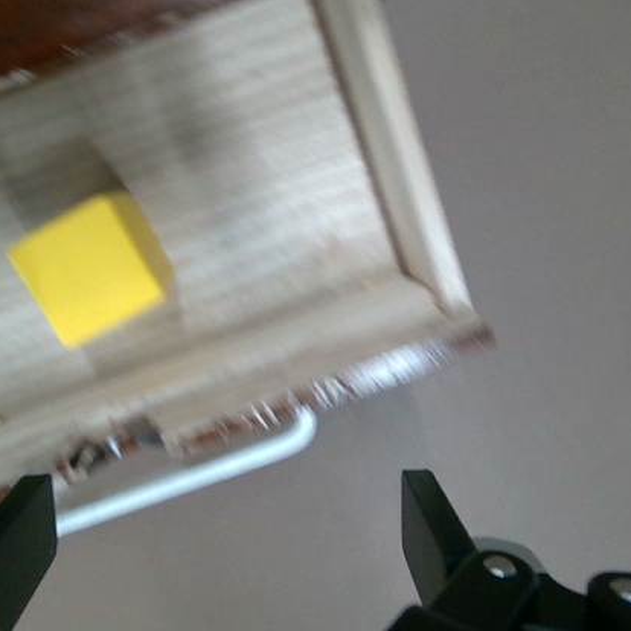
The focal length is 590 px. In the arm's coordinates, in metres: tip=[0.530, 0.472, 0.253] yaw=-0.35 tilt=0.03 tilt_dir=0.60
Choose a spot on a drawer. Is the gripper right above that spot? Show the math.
Drawer: pixel (255, 124)
Spot straight below the gripper: (237, 383)
Gap right in the picture ≈ 0.010 m
Gap up in the picture ≈ 0.116 m
Picture right, in the arm's axes = (cos(yaw), sin(yaw)) = (cos(-0.35), sin(-0.35)) = (0.939, -0.343)
Picture up, in the arm's axes = (-sin(yaw), cos(yaw)) = (0.343, 0.939)
Move = gap right × picture right + gap up × picture up = 0.010 × (0.939, -0.343) + 0.116 × (0.343, 0.939) = (0.049, 0.105) m
Goal = tip + move = (0.530, 0.472) + (0.049, 0.105) = (0.579, 0.577) m
Distance to move = √(0.049² + 0.105²) = 0.116 m
Lined up (within 0.02 m)? 0.116 ≥ 0.02, so no
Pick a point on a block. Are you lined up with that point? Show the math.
Block: pixel (96, 269)
Spot straight below the gripper: (237, 383)
Gap right in the picture ≈ -0.057 m
Gap up in the picture ≈ 0.052 m
Picture right, in the arm's axes = (cos(yaw), sin(yaw)) = (cos(-0.35), sin(-0.35)) = (0.939, -0.343)
Picture up, in the arm's axes = (-sin(yaw), cos(yaw)) = (0.343, 0.939)
Move = gap right × picture right + gap up × picture up = -0.057 × (0.939, -0.343) + 0.052 × (0.343, 0.939) = (-0.036, 0.068) m
Goal = tip + move = (0.530, 0.472) + (-0.036, 0.068) = (0.494, 0.540) m
Distance to move = √((-0.036)² + 0.068²) = 0.077 m
Lined up (within 0.02 m)? 0.077 ≥ 0.02, so no
